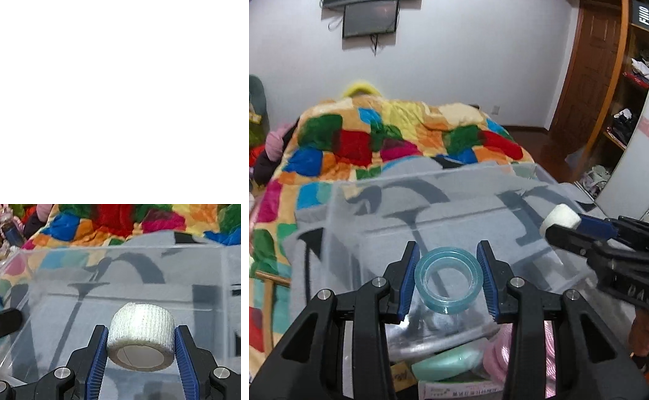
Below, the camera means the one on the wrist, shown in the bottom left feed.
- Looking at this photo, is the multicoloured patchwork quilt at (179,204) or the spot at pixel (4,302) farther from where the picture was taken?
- The multicoloured patchwork quilt at (179,204).
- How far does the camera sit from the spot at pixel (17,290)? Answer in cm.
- Approximately 27 cm.
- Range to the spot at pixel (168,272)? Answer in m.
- Approximately 0.21 m.
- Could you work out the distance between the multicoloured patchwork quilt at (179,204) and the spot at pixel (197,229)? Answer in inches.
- Approximately 5 in.
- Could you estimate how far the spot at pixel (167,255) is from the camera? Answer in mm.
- Approximately 198 mm.
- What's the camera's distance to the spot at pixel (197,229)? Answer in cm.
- Approximately 58 cm.
